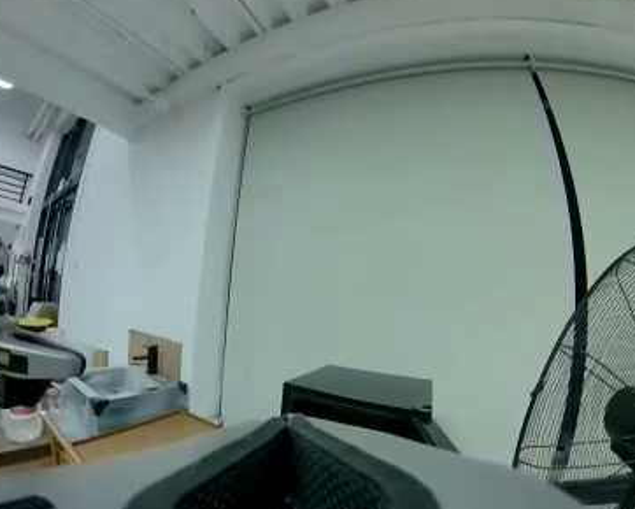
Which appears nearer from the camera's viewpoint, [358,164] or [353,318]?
[353,318]

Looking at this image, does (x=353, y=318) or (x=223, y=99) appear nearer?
(x=353, y=318)

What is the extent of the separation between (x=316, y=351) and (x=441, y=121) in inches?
52.93

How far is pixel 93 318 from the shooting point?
1.745 metres

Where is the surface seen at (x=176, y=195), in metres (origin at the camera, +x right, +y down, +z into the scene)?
(-0.910, -0.407, 1.584)

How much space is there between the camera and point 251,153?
1.703 m

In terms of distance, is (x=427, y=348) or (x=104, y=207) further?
(x=104, y=207)

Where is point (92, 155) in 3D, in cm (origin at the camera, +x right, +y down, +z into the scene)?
(-264.0, -129.6, 248.2)

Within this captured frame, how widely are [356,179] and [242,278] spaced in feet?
2.747

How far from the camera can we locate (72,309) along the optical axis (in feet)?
6.421

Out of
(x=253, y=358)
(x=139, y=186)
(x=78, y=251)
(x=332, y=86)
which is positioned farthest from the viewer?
(x=78, y=251)

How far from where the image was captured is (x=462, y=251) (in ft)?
3.674

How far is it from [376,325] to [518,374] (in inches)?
25.98

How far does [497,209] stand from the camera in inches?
43.51

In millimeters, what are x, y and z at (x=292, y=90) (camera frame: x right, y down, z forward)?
(-150, -1106, 1663)

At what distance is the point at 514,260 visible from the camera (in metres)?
1.031

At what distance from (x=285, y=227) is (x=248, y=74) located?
1.102 m

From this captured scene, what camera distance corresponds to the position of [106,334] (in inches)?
64.08

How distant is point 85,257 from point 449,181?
298.7 cm

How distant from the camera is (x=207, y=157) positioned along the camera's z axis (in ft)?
5.096

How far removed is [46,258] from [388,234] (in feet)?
17.320

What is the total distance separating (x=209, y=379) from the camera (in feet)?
4.342

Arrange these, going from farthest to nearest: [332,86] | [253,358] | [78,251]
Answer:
[78,251], [332,86], [253,358]
